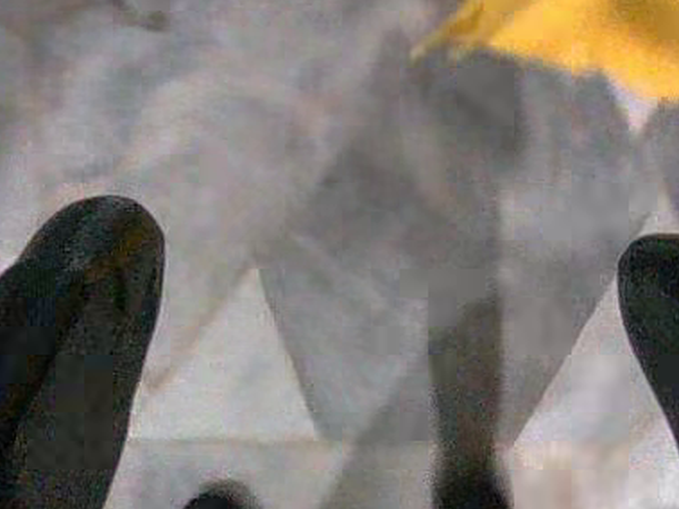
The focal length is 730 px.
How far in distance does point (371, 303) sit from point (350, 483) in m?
0.163

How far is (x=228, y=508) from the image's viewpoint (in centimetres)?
63.7

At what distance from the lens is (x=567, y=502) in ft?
2.336

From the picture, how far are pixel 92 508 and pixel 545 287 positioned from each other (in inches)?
27.18

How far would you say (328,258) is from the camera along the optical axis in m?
0.699

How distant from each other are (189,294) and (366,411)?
195mm

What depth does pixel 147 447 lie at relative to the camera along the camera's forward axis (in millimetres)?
647

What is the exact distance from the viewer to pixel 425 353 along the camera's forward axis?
70.3 centimetres

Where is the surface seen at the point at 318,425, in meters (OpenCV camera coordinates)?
(-0.019, 0.155, 0.675)

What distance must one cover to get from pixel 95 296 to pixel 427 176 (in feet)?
2.179

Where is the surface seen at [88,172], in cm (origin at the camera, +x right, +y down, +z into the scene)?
(-23.1, -7.5, 67.3)

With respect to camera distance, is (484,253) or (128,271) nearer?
(128,271)

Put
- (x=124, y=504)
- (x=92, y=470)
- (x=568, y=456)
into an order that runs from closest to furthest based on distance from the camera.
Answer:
(x=92, y=470), (x=124, y=504), (x=568, y=456)

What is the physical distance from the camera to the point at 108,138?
2.231 feet

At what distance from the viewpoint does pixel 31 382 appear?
6.5cm

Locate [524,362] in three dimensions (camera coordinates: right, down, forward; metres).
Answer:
(0.180, 0.106, 0.720)

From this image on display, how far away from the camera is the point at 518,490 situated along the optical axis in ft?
2.310

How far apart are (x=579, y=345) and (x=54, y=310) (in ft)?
2.362

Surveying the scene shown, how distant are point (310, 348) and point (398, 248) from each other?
128mm

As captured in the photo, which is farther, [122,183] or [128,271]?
[122,183]

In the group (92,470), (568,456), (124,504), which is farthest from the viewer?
(568,456)

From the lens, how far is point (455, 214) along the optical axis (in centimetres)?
72.7
